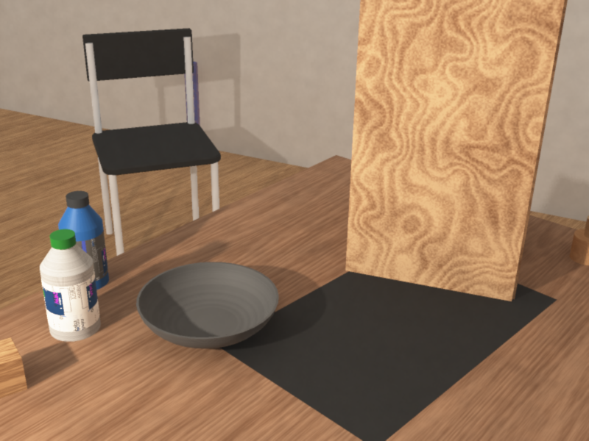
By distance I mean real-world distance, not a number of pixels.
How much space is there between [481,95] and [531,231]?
1.261 ft

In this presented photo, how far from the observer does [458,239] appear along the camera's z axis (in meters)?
1.03

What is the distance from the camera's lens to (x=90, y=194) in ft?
11.63

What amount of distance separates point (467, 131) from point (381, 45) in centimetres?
15.9

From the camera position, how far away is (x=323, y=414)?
0.83 metres

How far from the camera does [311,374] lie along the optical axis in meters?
0.89

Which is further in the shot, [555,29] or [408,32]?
[408,32]

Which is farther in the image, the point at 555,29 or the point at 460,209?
the point at 460,209

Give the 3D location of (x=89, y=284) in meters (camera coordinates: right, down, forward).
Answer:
(-0.257, 0.081, 0.929)

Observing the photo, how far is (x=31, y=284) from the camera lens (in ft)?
9.22

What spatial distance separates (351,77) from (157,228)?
46.57 inches

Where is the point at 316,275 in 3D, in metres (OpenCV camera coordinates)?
(0.032, 0.082, 1.099)

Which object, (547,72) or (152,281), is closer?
(547,72)

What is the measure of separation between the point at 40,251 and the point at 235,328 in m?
2.29

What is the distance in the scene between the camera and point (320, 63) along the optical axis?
3.61 metres

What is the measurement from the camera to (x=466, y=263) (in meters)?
1.04

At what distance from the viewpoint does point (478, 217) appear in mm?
1008
